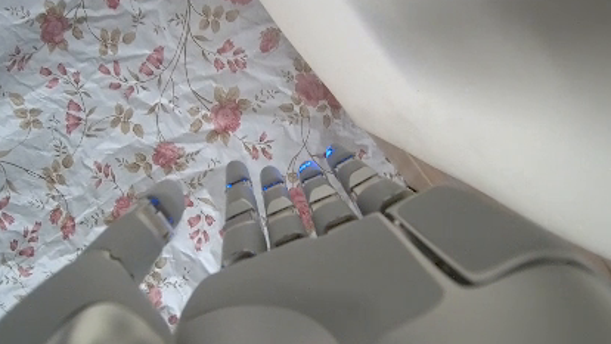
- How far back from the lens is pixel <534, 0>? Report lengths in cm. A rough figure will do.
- 11 centimetres
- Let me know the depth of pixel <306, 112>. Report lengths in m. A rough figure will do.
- 0.59 metres
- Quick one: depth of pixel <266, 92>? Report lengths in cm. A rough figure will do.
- 58 centimetres
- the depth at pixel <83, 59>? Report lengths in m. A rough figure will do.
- 0.54 metres
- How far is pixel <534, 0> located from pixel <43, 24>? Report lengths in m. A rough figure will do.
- 0.70 metres
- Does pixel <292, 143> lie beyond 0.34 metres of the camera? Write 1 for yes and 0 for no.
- 1
